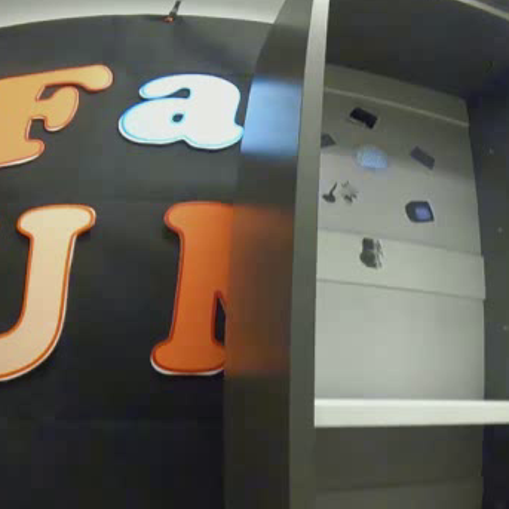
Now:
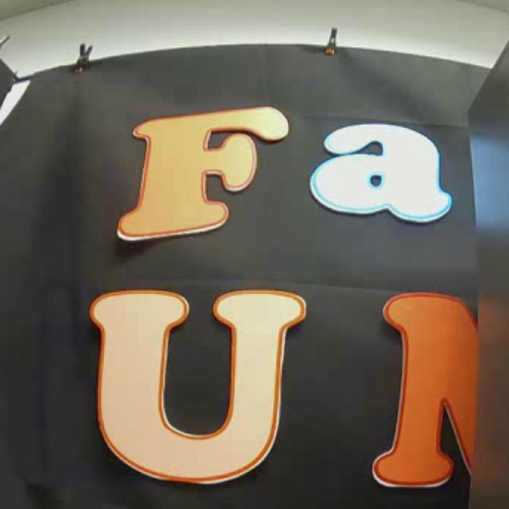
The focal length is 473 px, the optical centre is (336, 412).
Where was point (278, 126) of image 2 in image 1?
[103, 79]
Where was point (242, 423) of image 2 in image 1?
[33, 320]
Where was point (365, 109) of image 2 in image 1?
[185, 63]
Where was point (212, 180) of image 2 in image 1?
[36, 123]
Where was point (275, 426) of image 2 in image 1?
[61, 321]
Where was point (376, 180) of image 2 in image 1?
[177, 117]
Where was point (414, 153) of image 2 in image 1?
[217, 96]
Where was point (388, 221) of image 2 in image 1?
[181, 149]
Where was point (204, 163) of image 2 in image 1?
[32, 111]
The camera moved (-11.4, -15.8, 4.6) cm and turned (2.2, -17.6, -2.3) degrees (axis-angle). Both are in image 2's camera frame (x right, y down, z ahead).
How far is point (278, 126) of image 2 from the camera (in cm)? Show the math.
Match in image 1: (103, 79)
Lens distortion: too large to triangulate
Depth by eye ≈ 70.6 cm
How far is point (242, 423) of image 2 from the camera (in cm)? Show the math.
Match in image 1: (33, 320)
Lens distortion: too large to triangulate
Depth by eye ≈ 65.9 cm
